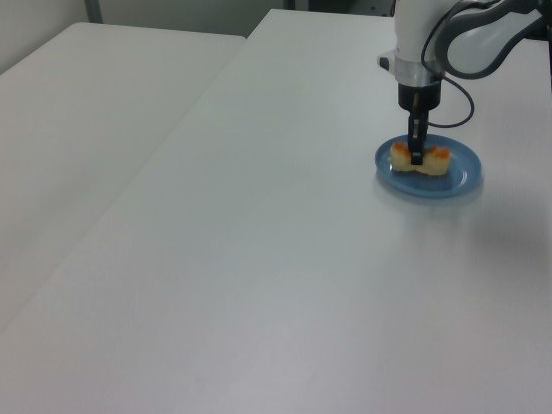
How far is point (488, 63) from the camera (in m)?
0.89
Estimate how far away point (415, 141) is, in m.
1.08
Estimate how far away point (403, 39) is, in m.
1.01
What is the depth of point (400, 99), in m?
1.09
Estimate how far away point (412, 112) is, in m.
1.08
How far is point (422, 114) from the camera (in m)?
1.08
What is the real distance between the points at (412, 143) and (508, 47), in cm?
26.0
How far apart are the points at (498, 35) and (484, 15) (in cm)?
3.5
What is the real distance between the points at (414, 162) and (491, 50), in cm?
31.8
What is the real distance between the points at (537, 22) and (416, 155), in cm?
35.4
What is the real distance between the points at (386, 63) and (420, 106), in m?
0.10
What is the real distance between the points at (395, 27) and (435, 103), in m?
0.16
